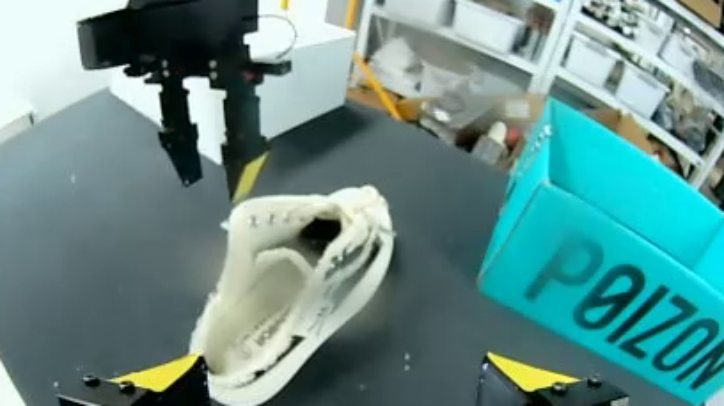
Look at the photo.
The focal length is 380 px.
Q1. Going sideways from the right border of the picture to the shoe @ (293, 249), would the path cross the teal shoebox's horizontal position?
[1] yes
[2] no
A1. [1]

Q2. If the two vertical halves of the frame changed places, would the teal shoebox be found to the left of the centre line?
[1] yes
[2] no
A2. [1]

